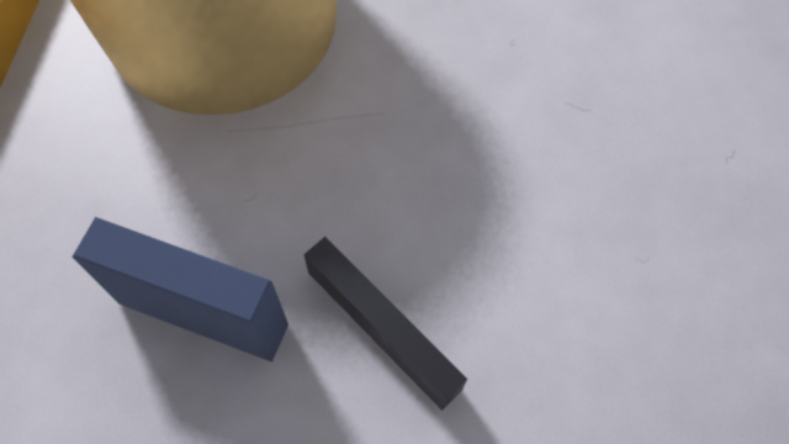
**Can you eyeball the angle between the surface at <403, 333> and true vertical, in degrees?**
90°

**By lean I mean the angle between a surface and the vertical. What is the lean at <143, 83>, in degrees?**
4°

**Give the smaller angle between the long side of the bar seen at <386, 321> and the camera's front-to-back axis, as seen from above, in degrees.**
46°

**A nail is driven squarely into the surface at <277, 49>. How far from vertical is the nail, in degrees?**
86°

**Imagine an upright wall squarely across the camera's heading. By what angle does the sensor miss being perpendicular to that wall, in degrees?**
24°

